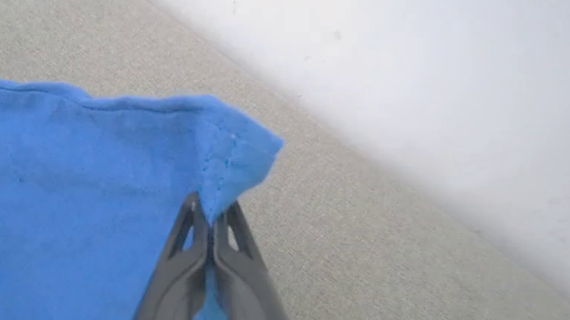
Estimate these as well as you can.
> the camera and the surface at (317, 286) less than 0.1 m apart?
nope
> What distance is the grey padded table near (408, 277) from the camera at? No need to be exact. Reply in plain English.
The depth of the grey padded table near (408, 277) is 33 cm.
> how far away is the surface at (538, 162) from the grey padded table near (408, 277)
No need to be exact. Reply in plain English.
A straight line from the grey padded table near (408, 277) to the surface at (538, 162) would be 17 cm long.
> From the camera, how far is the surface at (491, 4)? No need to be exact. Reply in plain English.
The surface at (491, 4) has a depth from the camera of 32 cm.
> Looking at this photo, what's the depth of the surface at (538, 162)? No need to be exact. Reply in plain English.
The surface at (538, 162) is at a depth of 38 cm.
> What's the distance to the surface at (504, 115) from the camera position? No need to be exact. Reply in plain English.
The distance between the lens and the surface at (504, 115) is 37 cm.
